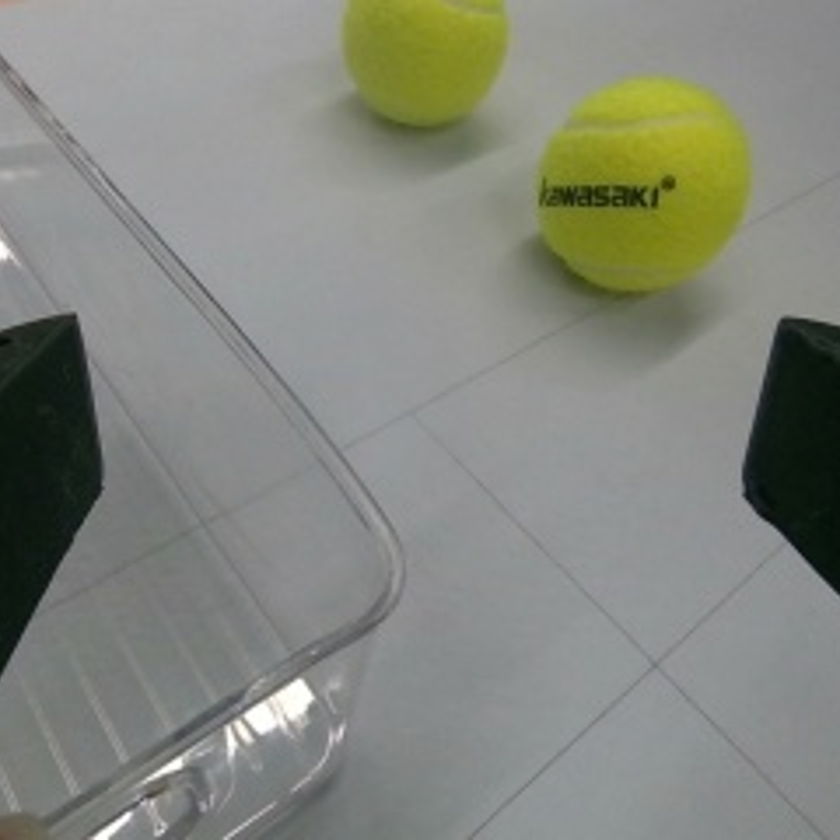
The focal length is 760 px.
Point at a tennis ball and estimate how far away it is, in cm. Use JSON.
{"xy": [645, 166], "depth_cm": 21.8}
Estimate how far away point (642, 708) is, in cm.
17.1
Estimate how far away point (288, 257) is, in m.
0.26
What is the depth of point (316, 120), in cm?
31.1
